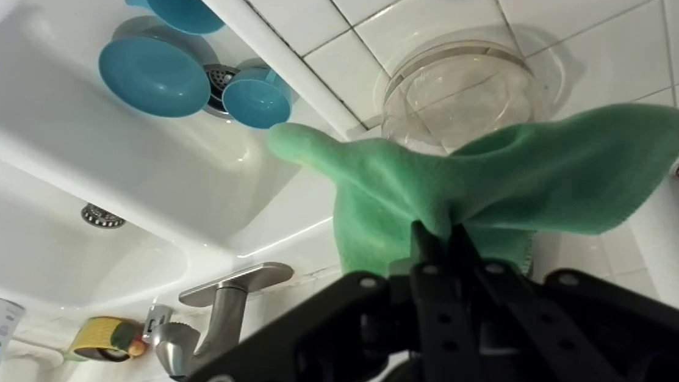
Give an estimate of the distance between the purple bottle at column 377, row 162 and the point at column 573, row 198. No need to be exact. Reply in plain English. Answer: This photo doesn't show any purple bottle.
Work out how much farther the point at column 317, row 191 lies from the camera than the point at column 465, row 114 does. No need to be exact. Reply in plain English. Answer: The extra depth of the point at column 317, row 191 over the point at column 465, row 114 is 201 mm.
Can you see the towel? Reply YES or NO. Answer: YES
